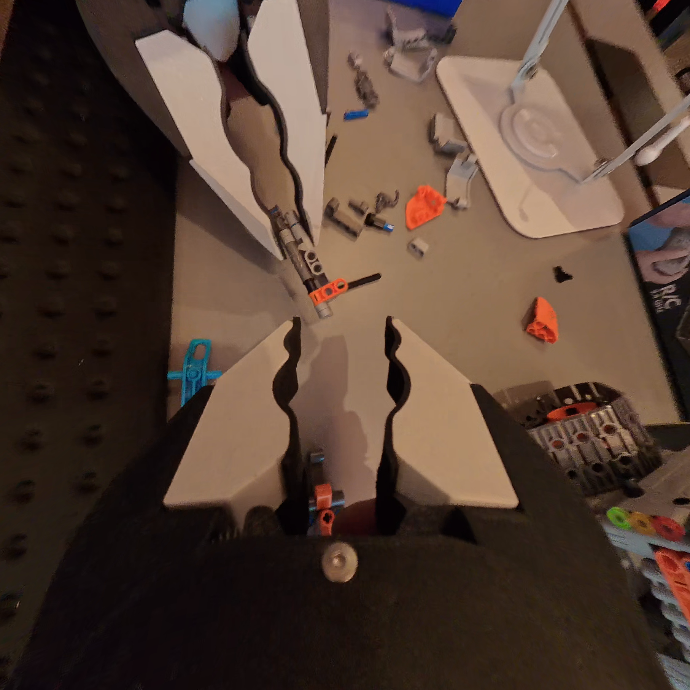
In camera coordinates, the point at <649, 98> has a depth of 43.9 centimeters.
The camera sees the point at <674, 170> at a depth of 40.0 centimeters.
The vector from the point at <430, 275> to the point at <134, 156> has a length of 22.0 centimeters.
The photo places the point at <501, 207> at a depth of 29.2 centimeters.
